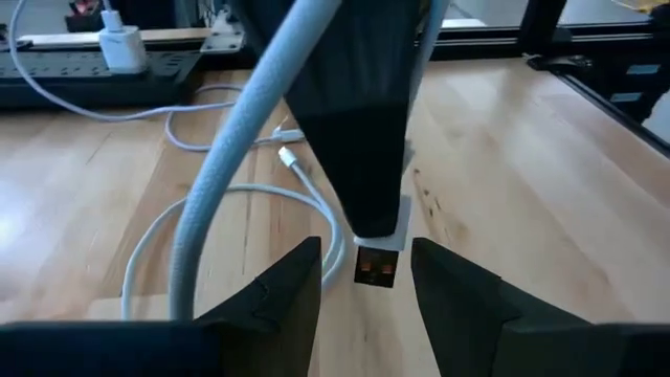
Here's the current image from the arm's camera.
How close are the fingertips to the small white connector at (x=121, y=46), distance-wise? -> 354 millimetres
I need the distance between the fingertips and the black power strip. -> 389 millimetres
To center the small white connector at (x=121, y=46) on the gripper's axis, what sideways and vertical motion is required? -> left 224 millimetres, up 76 millimetres
